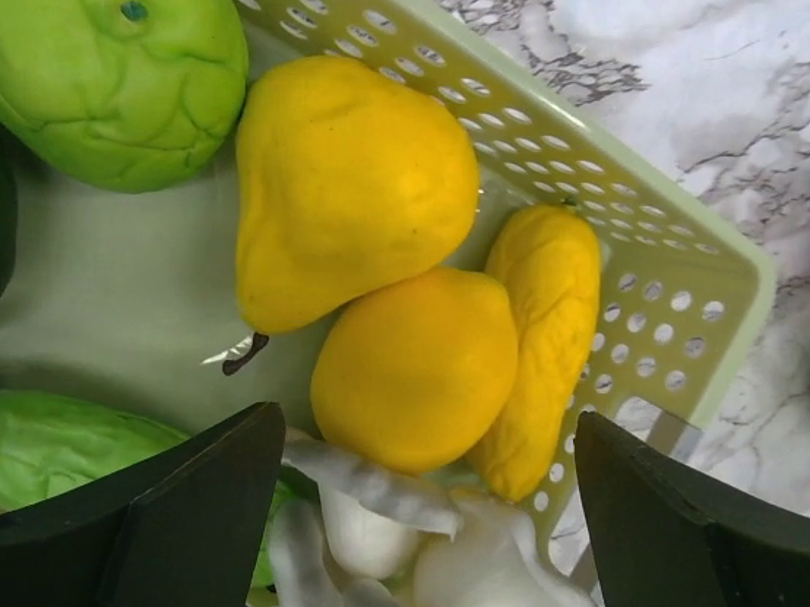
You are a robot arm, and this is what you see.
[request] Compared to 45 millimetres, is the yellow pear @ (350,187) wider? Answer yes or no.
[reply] Yes.
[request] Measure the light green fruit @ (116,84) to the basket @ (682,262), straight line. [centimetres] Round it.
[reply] Around 20 centimetres.
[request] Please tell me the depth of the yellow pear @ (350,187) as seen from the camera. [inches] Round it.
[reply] Around 6 inches.
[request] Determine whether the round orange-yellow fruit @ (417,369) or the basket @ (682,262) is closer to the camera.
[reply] The round orange-yellow fruit.
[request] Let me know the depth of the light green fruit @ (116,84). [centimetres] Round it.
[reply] Around 13 centimetres.
